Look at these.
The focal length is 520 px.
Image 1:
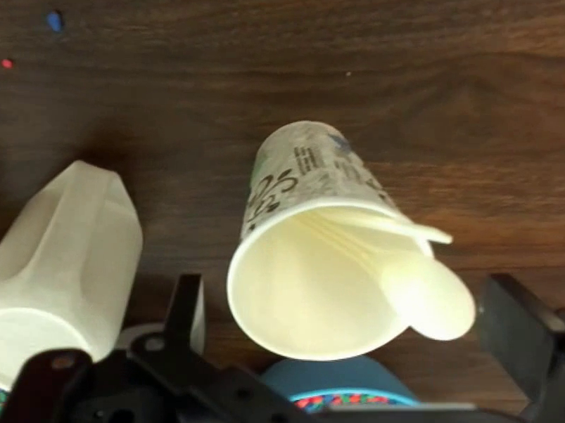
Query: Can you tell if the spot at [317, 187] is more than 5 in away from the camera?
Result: yes
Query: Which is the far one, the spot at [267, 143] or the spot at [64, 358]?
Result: spot at [267, 143]
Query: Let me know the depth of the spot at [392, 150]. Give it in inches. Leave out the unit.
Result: 12.7
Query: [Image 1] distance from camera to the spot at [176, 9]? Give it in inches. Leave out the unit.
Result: 10.7
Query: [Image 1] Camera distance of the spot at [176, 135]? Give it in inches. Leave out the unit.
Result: 12.2
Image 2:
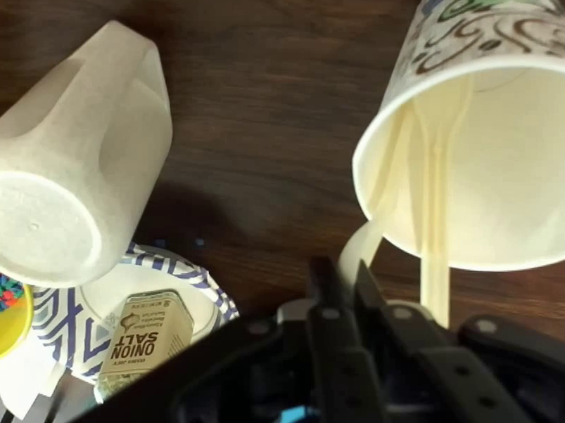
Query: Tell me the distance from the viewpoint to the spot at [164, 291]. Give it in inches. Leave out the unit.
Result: 14.5
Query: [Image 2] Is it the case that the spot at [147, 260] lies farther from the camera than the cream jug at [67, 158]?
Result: yes
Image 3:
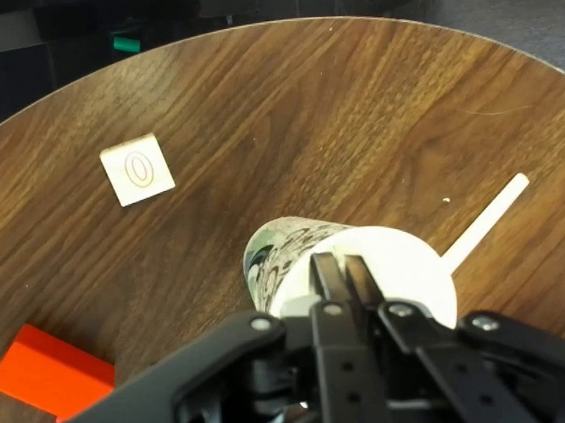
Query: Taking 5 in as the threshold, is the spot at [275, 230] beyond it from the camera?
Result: yes
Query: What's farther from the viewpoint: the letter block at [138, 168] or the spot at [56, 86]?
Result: spot at [56, 86]
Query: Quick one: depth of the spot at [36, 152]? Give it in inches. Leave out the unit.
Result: 11.1
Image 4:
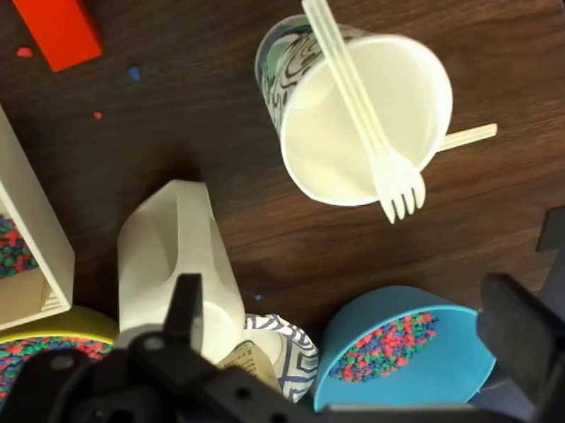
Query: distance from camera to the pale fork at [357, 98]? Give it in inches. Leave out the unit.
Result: 9.7
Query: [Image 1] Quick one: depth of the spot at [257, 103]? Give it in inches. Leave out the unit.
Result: 11.9
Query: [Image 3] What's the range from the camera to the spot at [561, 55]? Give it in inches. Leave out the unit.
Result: 43.9
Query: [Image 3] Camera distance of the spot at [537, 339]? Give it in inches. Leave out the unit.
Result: 4.7
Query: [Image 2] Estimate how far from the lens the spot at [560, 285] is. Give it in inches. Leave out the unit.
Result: 14.3
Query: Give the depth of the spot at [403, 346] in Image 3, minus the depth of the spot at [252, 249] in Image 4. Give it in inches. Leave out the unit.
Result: -12.6
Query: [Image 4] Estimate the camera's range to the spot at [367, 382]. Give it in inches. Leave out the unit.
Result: 21.5
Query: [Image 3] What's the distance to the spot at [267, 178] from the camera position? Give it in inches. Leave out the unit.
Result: 12.8
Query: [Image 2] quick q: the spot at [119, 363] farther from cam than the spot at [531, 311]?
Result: no
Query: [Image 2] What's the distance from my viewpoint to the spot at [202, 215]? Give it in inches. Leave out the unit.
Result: 13.7
